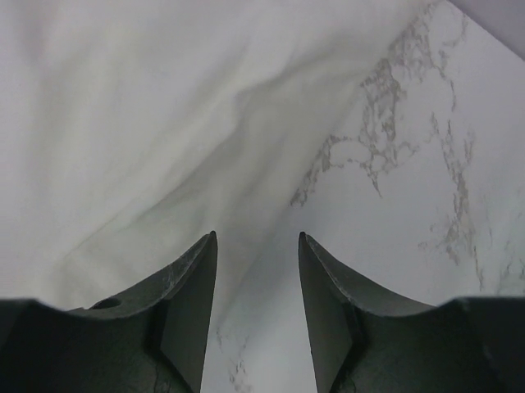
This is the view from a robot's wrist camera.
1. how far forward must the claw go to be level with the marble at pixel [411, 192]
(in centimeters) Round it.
4 centimetres
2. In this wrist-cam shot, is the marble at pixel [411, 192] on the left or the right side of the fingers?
Right
